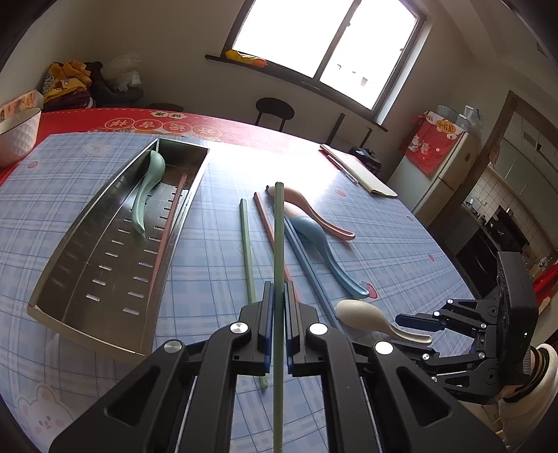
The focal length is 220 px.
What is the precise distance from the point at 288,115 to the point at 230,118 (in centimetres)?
36.6

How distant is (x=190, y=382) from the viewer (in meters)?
0.062

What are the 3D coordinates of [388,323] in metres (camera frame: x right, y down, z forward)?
(0.113, 0.094, 0.185)

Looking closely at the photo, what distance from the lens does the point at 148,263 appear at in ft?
0.545

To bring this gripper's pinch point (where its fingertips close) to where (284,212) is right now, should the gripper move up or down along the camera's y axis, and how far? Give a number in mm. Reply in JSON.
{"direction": "up", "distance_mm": 62}

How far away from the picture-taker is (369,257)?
1.011 ft

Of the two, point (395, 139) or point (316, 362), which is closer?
point (316, 362)

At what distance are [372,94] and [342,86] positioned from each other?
1.121 ft

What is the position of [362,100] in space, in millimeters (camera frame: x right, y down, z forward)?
(737, -1137, 1503)

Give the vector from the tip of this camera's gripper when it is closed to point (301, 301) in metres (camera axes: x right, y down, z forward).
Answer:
(0.024, 0.034, 0.073)

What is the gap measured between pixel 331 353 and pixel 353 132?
71.06 inches

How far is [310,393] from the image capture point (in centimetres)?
13.5

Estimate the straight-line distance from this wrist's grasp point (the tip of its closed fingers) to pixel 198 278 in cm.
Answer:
8.5

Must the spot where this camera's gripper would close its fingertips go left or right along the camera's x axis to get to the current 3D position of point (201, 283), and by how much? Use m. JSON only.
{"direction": "left", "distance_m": 0.067}

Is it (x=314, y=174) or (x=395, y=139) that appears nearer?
(x=314, y=174)

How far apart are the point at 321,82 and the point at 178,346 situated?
1.710 metres

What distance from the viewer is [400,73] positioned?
1.278 m

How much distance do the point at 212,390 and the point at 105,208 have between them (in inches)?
7.80

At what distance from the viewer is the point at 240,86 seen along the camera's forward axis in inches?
41.60

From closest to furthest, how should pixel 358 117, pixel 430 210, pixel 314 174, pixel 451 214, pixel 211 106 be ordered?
pixel 314 174 → pixel 211 106 → pixel 358 117 → pixel 430 210 → pixel 451 214

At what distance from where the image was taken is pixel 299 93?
1.200m

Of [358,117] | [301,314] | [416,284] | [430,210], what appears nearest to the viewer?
[301,314]

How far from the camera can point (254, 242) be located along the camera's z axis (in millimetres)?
241

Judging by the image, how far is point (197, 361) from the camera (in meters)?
0.065

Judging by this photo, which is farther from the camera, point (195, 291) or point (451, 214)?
point (451, 214)

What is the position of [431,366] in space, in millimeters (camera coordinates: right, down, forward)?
(137, 120, 126)

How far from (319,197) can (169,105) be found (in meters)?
1.090
